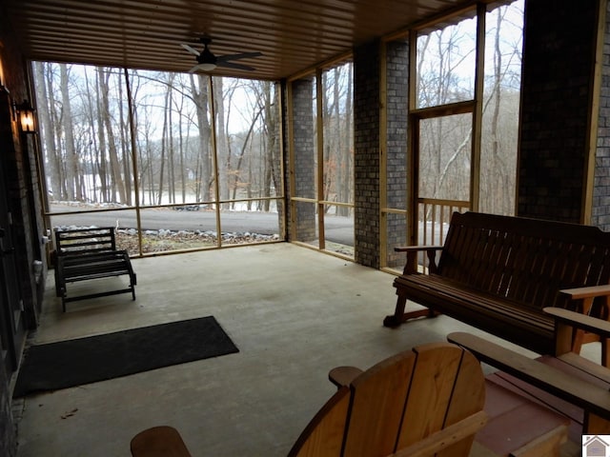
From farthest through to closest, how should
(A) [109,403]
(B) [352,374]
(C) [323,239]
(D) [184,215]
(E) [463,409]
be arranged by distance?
(D) [184,215] > (C) [323,239] > (A) [109,403] > (B) [352,374] > (E) [463,409]

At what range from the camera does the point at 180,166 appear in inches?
338

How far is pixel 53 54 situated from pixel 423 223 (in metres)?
5.38

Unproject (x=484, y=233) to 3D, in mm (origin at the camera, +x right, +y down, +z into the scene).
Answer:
(1386, 40, 3309)

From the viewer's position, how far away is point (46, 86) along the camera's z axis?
24.2 feet

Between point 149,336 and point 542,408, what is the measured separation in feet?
9.77

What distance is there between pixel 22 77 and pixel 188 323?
13.4 ft

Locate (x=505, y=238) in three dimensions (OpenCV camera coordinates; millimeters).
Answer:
(1456, 73, 3111)

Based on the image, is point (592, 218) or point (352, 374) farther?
point (592, 218)

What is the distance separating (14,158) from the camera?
389 centimetres

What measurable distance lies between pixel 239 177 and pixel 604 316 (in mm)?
8256

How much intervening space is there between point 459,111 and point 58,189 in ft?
22.1

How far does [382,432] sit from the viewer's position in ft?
3.14

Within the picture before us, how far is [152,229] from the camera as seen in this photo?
367 inches

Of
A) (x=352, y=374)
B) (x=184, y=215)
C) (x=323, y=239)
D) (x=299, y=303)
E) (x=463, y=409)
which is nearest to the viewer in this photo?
(x=463, y=409)

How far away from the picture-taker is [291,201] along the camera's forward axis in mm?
7812

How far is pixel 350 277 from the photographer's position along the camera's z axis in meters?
5.36

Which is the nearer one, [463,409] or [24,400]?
[463,409]

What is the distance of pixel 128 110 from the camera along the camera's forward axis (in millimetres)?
6875

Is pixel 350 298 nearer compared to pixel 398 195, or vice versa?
pixel 350 298

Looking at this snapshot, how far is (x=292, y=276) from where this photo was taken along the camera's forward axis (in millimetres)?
5469

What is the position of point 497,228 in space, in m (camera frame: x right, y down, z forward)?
(1.43, 0.00, 3.20)

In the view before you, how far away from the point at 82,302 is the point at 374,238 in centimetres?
357
